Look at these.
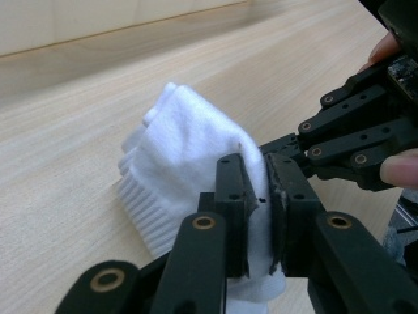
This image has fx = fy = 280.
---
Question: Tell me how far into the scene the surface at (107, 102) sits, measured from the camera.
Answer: about 18.4 cm

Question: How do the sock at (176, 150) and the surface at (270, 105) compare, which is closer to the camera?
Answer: the sock at (176, 150)

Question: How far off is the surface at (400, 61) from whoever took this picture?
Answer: about 13.8 cm

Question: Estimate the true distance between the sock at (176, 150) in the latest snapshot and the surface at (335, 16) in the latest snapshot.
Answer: about 38.0 cm

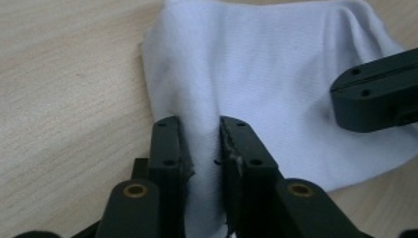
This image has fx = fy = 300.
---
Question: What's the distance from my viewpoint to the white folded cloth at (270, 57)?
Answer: about 13.8 cm

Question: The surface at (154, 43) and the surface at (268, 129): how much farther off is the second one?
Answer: about 2.5 cm

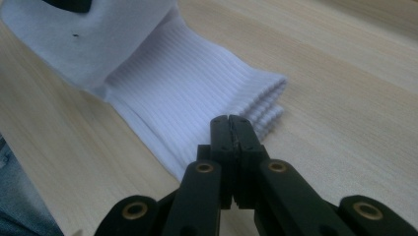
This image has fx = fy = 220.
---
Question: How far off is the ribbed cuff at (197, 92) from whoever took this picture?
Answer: about 12.9 cm

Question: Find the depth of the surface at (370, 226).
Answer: about 5.0 cm

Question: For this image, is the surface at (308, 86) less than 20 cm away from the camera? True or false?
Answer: true

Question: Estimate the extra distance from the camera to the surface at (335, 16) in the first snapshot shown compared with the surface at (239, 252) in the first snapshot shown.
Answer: about 29.5 cm

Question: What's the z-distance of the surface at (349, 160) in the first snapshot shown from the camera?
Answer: about 13.4 cm

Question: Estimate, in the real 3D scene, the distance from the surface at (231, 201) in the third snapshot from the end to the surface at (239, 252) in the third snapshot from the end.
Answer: about 1.5 cm

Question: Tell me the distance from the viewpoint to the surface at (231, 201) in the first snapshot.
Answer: about 7.3 cm

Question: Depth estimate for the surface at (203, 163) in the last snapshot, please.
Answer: about 7.2 cm

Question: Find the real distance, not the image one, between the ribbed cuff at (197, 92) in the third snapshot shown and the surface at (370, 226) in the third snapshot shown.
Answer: about 10.0 cm

